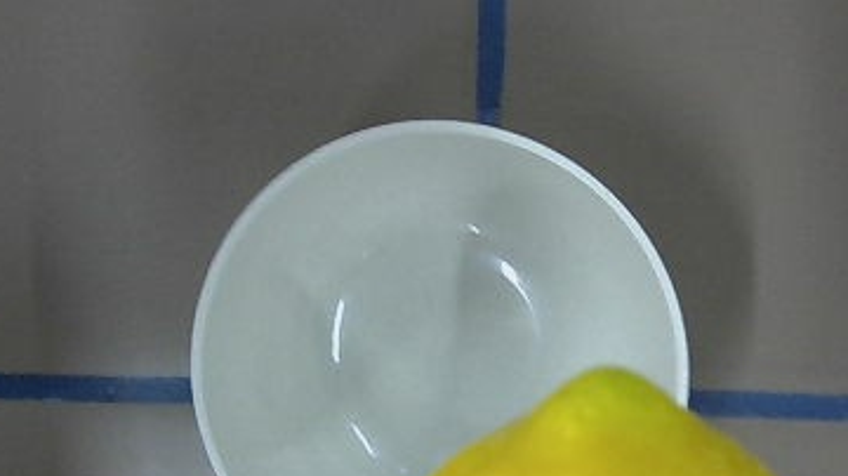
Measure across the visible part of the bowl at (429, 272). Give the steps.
Actual size ≈ 14.7 cm
Edge pixels: (210, 458), (618, 201)
Size in pixels = √((618 - 210)² + (458 - 201)²) = 482 px
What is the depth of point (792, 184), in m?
0.387
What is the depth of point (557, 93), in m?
0.388
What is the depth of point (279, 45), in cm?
39.1
